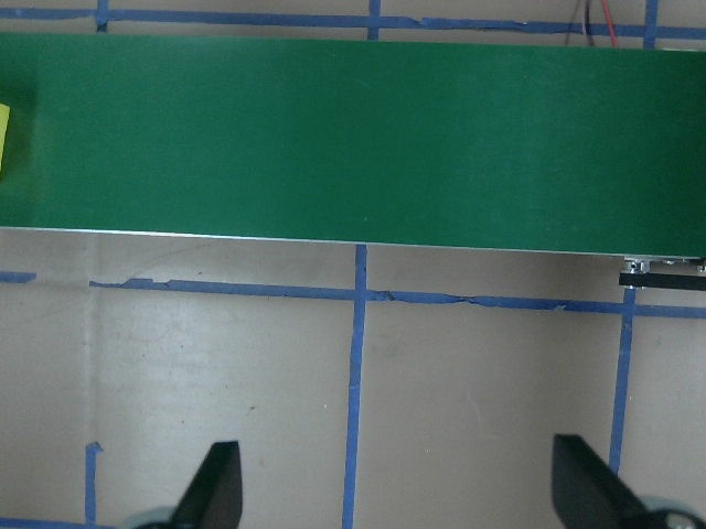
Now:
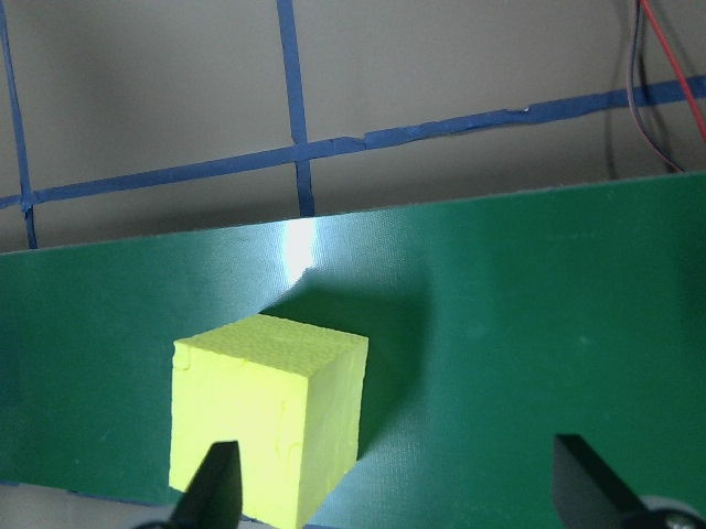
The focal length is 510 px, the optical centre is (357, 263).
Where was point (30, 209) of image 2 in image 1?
[104, 24]
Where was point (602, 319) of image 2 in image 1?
[575, 119]
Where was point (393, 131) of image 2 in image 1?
[441, 20]
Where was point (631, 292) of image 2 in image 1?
[590, 106]
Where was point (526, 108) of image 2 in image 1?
[525, 22]
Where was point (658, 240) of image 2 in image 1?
[606, 80]
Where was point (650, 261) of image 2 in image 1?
[601, 91]
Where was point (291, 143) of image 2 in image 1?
[367, 14]
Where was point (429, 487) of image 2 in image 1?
[467, 215]
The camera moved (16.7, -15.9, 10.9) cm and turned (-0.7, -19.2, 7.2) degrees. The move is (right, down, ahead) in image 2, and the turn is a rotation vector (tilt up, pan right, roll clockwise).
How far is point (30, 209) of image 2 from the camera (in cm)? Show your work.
Match in image 1: (104, 24)
Lens distortion: small
With the camera's turn undone = (104, 24) rotated by (0.7, 19.2, -7.2) degrees = (267, 62)
Disparity in x = 267 - 30 = 237 px
Pixels from centre = 267 - 357 = -90 px
Depth = (focal length × move right - pixels from centre × move ahead) / disparity = (510 × 16.7 - (-90) × 10.9) / 237 = (8517 - (-981)) / 237 = 9498 / 237 = 40.1 cm
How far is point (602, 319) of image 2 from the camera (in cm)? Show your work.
Match in image 1: (575, 119)
Lens distortion: small
With the camera's turn undone = (575, 119) rotated by (0.7, 19.2, -7.2) degrees = (795, 32)
Disparity in y = 32 - 319 = -287 px
Pixels from centre = 32 - 263 = -231 px
Depth = (focal length × move down - pixels from centre × move ahead) / disparity = (510 × (-15.9) - (-231) × 10.9) / (-287) = (-8109 - (-2517.9)) / (-287) = -5591.1 / (-287) = 19.5 cm
